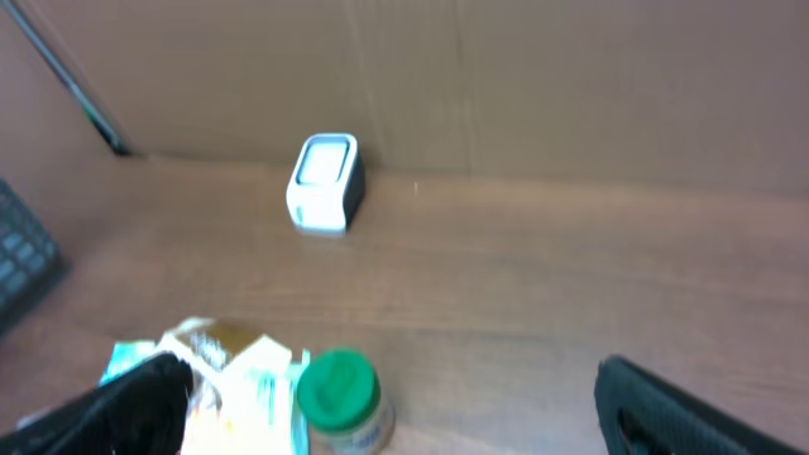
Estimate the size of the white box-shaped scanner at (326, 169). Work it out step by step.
Physical span ≈ 14.8 cm
Opposite edges: (326, 133), (326, 233)
Apparent span = 233 - 133 = 100 px
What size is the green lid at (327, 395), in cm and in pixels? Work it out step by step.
Physical span ≈ 6.4 cm
Opposite edges: (301, 409), (374, 372)
Apparent span = √((374 - 301)² + (409 - 372)²) = 82 px
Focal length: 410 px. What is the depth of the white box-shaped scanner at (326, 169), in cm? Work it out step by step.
Distance from the camera = focal length × physical span / apparent span = 410 × 14.8 / 100 = 60.7 cm
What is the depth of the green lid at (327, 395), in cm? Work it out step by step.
Distance from the camera = focal length × physical span / apparent span = 410 × 6.4 / 82 = 32.0 cm
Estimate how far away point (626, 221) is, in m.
0.503
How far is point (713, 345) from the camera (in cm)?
37.8
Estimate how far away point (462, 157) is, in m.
0.613
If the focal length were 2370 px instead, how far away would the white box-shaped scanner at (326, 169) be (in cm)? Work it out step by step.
Distance from the camera = focal length × physical span / apparent span = 2370 × 14.8 / 100 = 350.8 cm
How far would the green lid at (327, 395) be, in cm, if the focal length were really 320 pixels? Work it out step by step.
Distance from the camera = focal length × physical span / apparent span = 320 × 6.4 / 82 = 25.0 cm
